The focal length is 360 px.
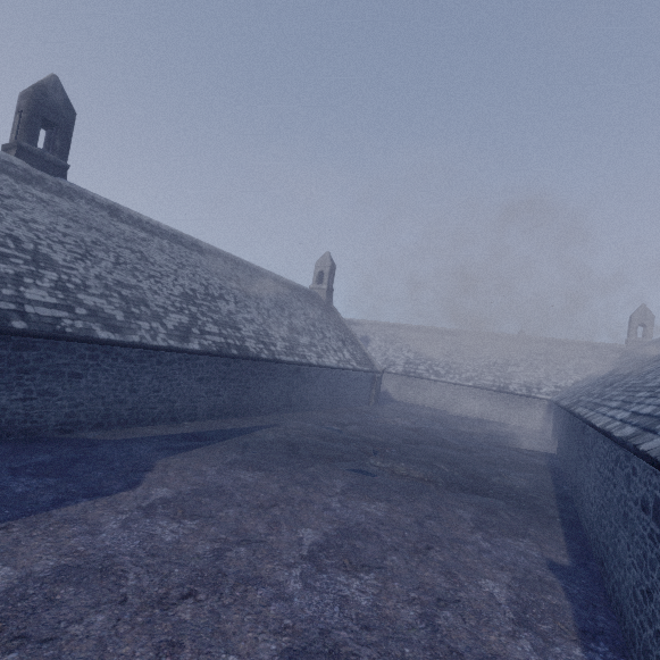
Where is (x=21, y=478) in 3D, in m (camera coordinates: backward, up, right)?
(-7.13, -3.06, -6.33)

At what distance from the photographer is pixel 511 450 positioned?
20116 millimetres

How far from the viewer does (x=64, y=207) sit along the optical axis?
14.3m

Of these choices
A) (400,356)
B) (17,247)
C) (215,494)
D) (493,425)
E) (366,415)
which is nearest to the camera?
(215,494)

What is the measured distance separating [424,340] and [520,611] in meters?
38.7

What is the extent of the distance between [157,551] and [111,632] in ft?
5.37

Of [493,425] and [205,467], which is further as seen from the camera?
[493,425]

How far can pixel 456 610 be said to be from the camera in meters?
5.45

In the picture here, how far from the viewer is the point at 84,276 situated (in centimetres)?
1221

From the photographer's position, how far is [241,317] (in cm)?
1874

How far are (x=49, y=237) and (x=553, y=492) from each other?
19748 mm

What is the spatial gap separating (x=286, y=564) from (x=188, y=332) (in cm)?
1056

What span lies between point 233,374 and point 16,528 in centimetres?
1071

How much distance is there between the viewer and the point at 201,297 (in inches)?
679

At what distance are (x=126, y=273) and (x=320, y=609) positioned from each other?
45.0 ft

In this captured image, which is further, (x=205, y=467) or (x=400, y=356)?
(x=400, y=356)

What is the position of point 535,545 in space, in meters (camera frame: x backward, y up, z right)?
(-8.26, -4.89, 4.62)

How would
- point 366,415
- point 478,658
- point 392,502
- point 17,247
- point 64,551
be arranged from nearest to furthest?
point 478,658
point 64,551
point 392,502
point 17,247
point 366,415

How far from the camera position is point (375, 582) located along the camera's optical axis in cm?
579

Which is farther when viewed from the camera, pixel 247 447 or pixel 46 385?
pixel 247 447

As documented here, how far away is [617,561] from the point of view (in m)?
6.38

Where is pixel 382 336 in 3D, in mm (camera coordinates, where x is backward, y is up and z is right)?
(-45515, -940, 6422)

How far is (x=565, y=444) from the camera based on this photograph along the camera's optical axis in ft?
56.9
